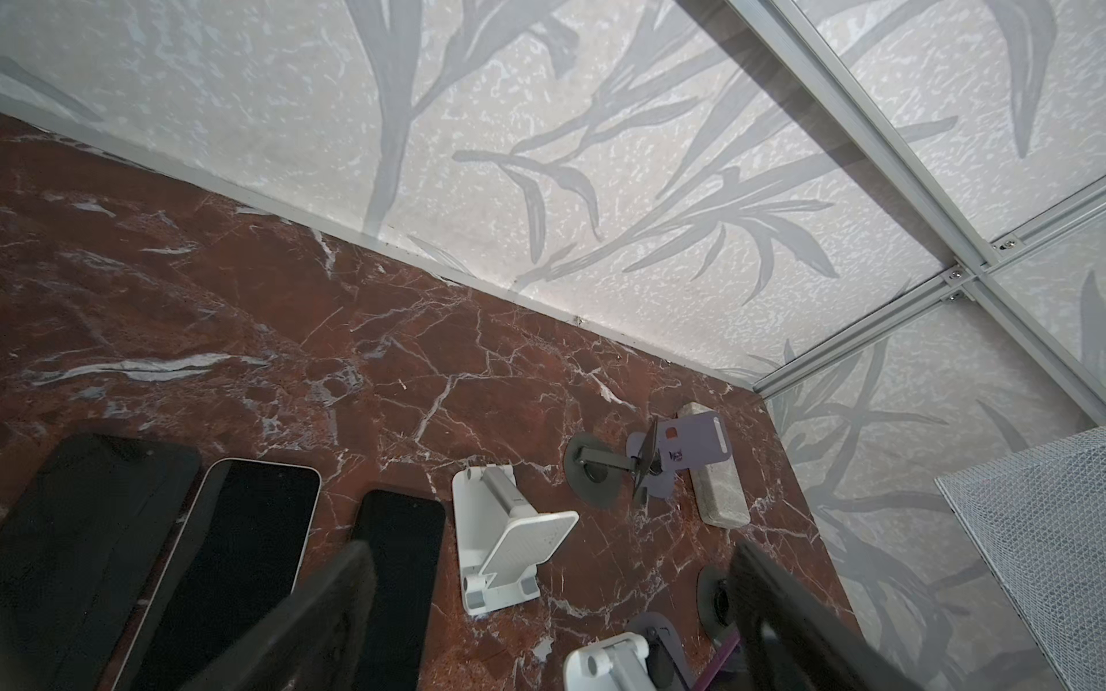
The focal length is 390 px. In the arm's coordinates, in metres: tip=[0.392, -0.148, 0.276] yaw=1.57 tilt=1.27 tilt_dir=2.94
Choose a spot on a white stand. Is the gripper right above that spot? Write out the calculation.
White stand: at (508, 538)
Spot straight below the gripper: (338, 660)
Gap right in the image ~ 0.077 m
Gap up in the image ~ 0.063 m
Image right, in the arm's axes = (cos(yaw), sin(yaw)) = (cos(1.57), sin(1.57)) = (0.001, 1.000)
Image up, in the arm's axes = (-sin(yaw), cos(yaw)) = (-1.000, 0.001)
Move = gap right * image right + gap up * image up = 0.077 * (0.001, 1.000) + 0.063 * (-1.000, 0.001) = (-0.063, 0.077) m
Goal = tip + move = (0.392, -0.148) + (-0.063, 0.077) = (0.329, -0.071) m
Distance to move = sqrt((-0.063)**2 + 0.077**2) = 0.099 m
Lined up (within 0.02 m)? 0.099 >= 0.02, so no
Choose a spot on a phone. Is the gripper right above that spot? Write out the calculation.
Phone: at (236, 557)
Spot straight below the gripper: (338, 660)
Gap right in the image ~ -0.081 m
Gap up in the image ~ 0.047 m
Image right, in the arm's axes = (cos(yaw), sin(yaw)) = (cos(1.57), sin(1.57)) = (0.001, 1.000)
Image up, in the arm's axes = (-sin(yaw), cos(yaw)) = (-1.000, 0.001)
Move = gap right * image right + gap up * image up = -0.081 * (0.001, 1.000) + 0.047 * (-1.000, 0.001) = (-0.047, -0.081) m
Goal = tip + move = (0.392, -0.148) + (-0.047, -0.081) = (0.345, -0.229) m
Distance to move = sqrt((-0.047)**2 + (-0.081)**2) = 0.094 m
Lined up (within 0.02 m)? 0.094 >= 0.02, so no
